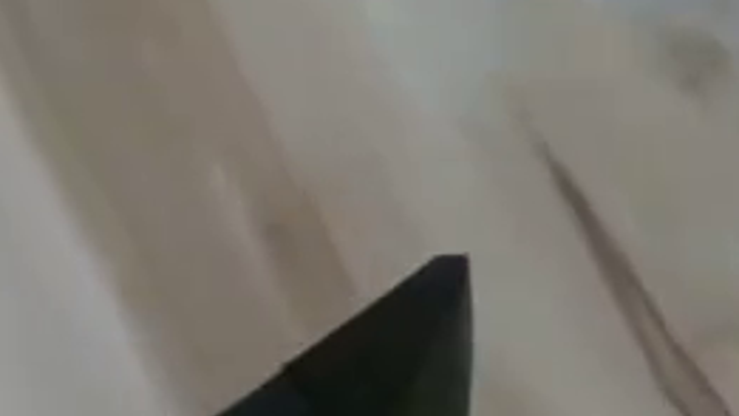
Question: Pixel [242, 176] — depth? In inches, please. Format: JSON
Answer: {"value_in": 8.0}

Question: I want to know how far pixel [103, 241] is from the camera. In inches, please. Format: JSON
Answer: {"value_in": 8.5}

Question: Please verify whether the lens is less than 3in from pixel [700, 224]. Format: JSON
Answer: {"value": false}

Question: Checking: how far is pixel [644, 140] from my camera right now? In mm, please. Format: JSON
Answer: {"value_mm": 175}

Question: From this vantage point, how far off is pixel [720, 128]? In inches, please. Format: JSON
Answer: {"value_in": 6.7}

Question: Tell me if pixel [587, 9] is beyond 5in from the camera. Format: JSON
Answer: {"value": true}

